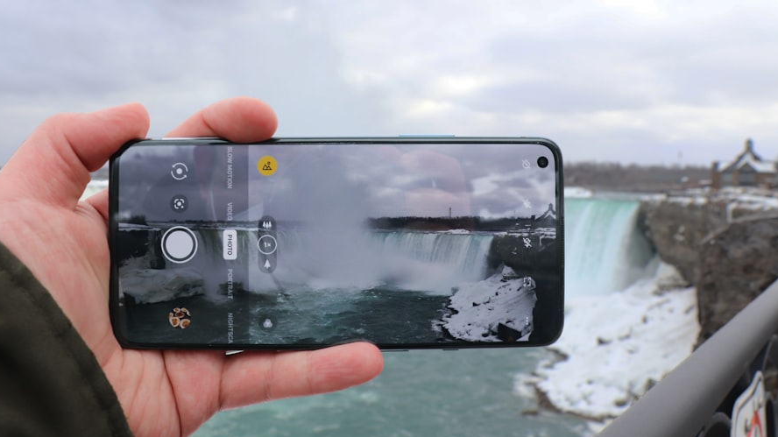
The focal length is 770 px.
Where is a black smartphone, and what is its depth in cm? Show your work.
Location: (337, 243)
Edges: (109, 246), (562, 243)
Apparent size = √((562 − 109)² + (246 − 243)²) = 453 px
True size ≈ 16.0 cm
Distance from the camera = focal length × true size / apparent size = 770 × 16.0 / 453 = 27.2 cm
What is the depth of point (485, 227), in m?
0.270
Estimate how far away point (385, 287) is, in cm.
27.1
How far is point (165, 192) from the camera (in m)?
0.274
